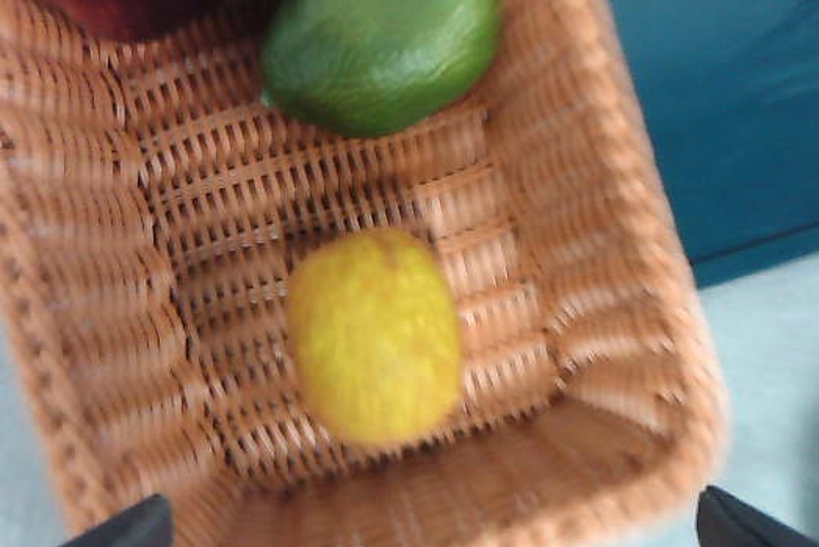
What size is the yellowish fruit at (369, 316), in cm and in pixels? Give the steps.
Real size ≈ 7.0 cm
Edges: (349, 234), (402, 445)
Size in pixels = √((402 − 349)² + (445 − 234)²) = 218 px
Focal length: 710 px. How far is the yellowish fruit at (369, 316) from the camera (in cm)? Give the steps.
Distance = focal length × real size / size in pixels = 710 × 7.0 / 218 = 22.8 cm
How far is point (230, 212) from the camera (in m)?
0.268
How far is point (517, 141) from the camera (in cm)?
25.9
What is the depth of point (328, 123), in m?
0.243
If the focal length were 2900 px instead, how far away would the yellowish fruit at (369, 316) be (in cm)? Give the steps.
Distance = focal length × real size / size in pixels = 2900 × 7.0 / 218 = 93.1 cm
